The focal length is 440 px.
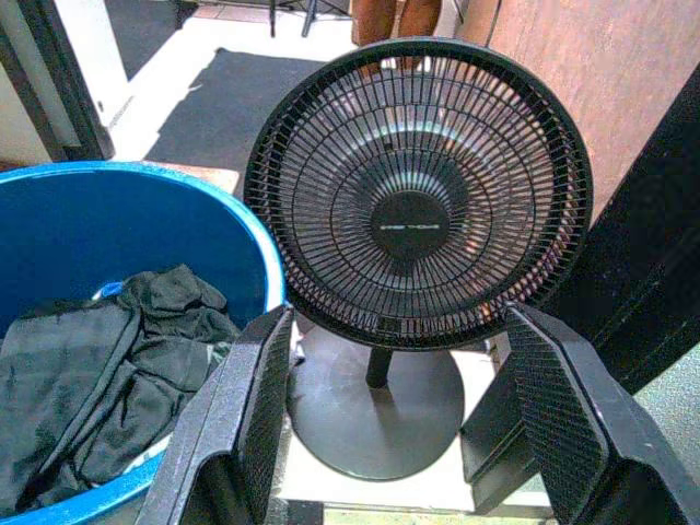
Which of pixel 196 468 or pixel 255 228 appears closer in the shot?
pixel 196 468

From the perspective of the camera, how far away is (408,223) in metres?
0.44

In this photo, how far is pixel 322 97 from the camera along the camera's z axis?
402 mm

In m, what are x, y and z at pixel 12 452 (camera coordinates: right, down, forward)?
(-0.236, 0.135, 0.303)

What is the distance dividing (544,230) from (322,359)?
0.51m

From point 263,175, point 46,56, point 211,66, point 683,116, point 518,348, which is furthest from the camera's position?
point 211,66

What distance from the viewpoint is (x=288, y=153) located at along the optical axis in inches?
16.79

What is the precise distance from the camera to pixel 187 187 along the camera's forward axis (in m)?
0.39

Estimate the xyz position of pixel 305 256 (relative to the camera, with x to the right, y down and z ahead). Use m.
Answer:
(-0.052, 0.001, 0.477)

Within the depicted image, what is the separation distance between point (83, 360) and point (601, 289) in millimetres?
462

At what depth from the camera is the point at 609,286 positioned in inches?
15.59

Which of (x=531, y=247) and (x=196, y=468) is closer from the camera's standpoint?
(x=196, y=468)

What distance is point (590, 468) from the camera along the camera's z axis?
73 millimetres

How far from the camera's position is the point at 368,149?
422mm

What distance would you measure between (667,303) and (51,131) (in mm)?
1215

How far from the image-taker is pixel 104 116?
1.14 metres

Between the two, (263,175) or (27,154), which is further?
(27,154)

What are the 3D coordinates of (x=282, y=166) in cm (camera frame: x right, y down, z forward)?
(-7.0, -8.7, 43.2)

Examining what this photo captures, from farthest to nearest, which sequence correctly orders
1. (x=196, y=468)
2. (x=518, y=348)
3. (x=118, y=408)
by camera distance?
(x=118, y=408), (x=518, y=348), (x=196, y=468)

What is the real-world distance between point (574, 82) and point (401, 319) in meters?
0.42

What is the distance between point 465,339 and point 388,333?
3.46 inches

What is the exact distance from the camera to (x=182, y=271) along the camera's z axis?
450mm

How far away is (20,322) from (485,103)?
0.46 m
